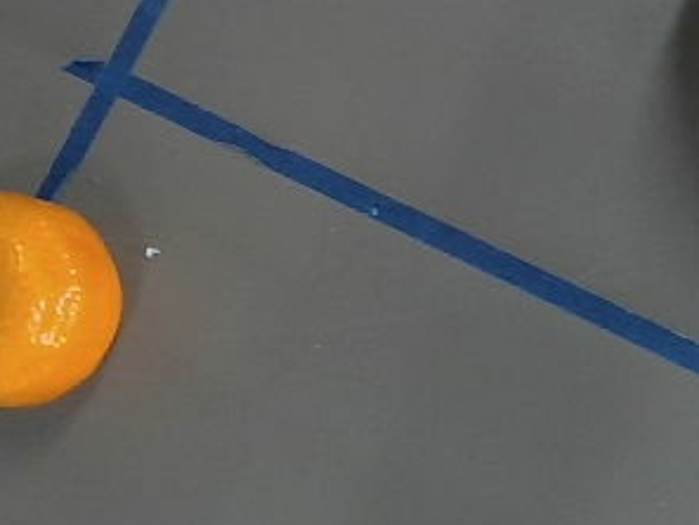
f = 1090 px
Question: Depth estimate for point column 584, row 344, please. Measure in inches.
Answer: 15.0

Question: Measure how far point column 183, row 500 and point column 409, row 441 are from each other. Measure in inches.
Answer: 3.3

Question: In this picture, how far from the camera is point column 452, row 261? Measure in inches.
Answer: 15.5

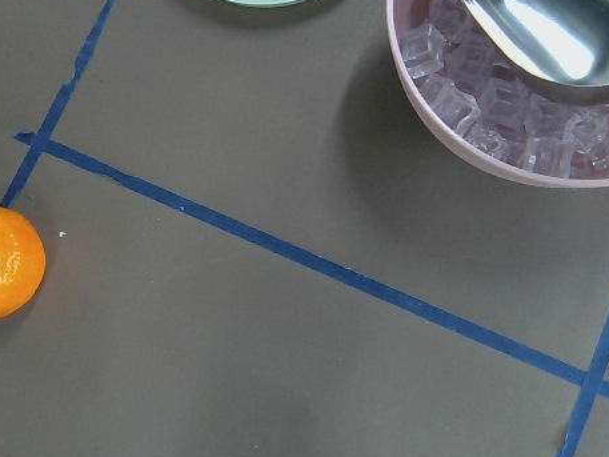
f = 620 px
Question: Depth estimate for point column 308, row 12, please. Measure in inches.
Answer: 17.1

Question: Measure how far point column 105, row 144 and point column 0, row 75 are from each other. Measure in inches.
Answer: 3.8

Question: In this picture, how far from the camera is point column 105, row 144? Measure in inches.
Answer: 16.8

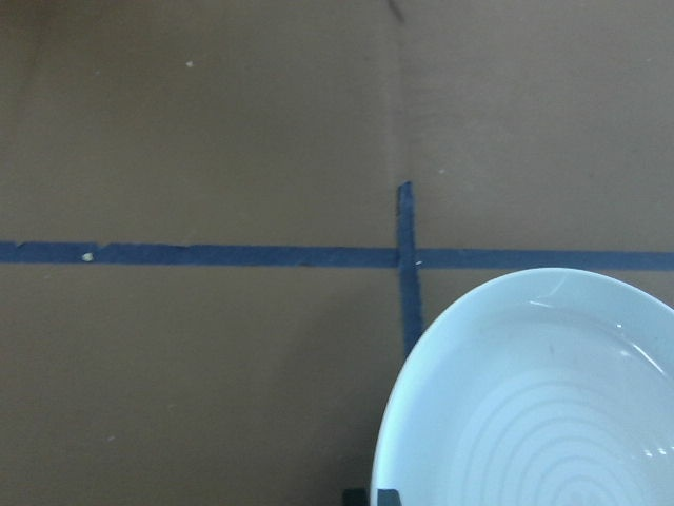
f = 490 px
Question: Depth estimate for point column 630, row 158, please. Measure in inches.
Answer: 11.0

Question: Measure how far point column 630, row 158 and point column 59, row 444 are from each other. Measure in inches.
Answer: 12.4

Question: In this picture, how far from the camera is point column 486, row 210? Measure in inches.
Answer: 9.9

